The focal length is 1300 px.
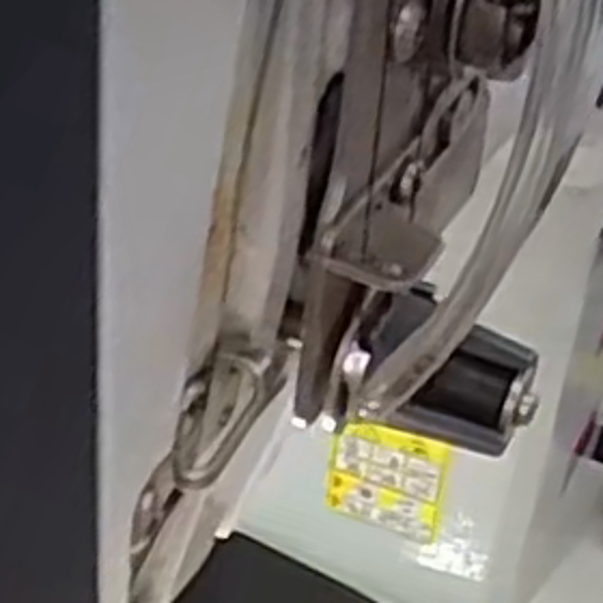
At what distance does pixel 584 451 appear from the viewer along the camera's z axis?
660mm

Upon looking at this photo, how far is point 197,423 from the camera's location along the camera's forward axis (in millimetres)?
180

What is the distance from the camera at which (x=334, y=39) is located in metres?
0.176

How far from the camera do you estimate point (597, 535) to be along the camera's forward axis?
616 millimetres

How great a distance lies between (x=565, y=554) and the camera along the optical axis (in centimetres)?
60.3

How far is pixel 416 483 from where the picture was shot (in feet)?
1.724
